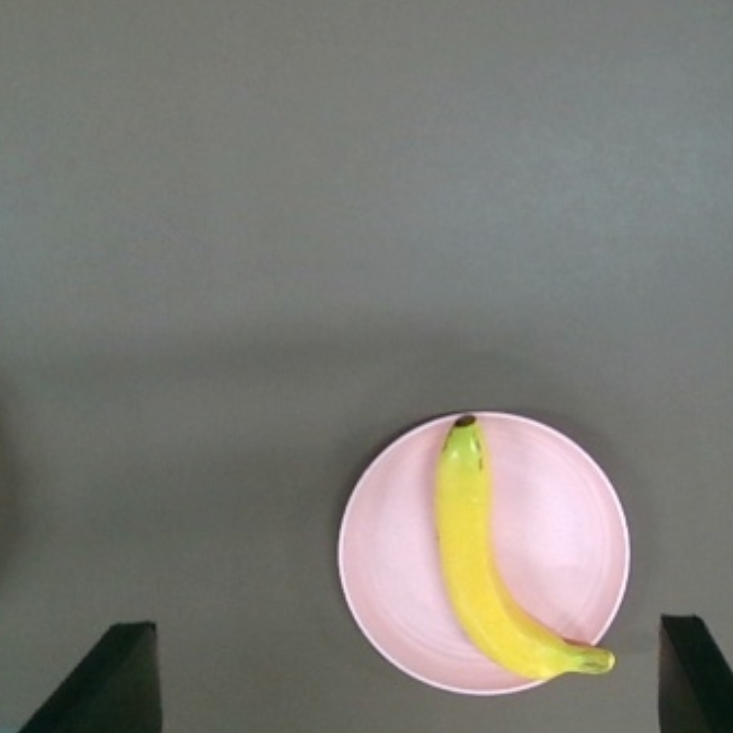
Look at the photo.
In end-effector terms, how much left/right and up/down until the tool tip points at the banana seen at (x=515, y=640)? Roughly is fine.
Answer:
right 5 centimeters, down 20 centimeters
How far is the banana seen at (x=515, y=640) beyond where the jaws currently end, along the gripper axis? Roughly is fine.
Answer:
approximately 38 centimeters
